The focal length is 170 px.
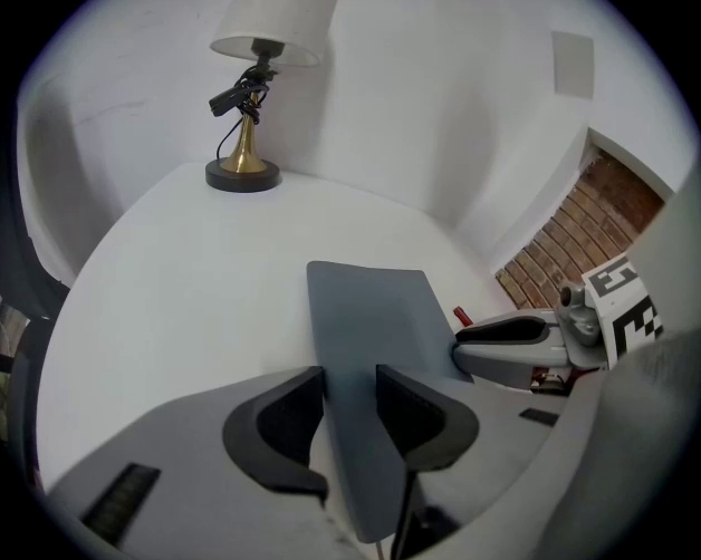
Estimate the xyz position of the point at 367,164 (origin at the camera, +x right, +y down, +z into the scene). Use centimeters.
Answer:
(4.2, -28.3, 36.4)

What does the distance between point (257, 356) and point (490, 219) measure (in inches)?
30.18

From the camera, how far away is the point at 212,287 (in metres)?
0.12

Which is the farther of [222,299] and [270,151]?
[270,151]

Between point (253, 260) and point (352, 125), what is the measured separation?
354 millimetres

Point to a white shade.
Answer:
(287, 26)

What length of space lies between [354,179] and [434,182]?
0.25 metres

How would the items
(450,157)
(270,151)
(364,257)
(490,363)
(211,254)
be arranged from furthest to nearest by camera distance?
1. (450,157)
2. (270,151)
3. (364,257)
4. (211,254)
5. (490,363)

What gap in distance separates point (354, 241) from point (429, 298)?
12.9 cm

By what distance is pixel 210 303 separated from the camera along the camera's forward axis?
111 millimetres

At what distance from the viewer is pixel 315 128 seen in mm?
277

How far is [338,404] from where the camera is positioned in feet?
0.33

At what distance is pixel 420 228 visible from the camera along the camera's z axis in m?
0.39

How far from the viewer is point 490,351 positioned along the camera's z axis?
110 mm

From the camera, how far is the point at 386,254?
24.9cm

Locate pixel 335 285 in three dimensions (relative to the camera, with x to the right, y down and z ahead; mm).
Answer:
(-13, 4, 144)

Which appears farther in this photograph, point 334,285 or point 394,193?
point 394,193

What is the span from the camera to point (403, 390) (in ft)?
0.22
